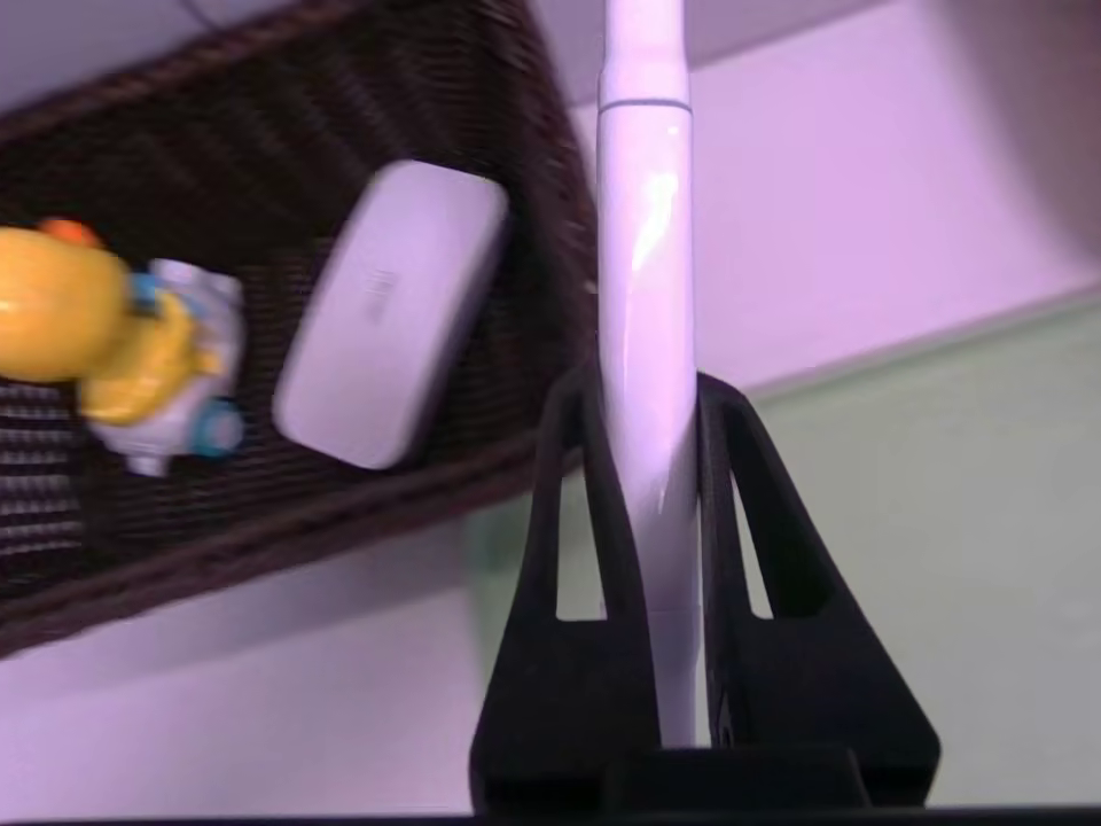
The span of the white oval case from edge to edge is 68 millimetres.
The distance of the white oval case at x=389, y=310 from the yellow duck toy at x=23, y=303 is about 120 millimetres.
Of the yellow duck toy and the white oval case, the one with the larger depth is the white oval case.
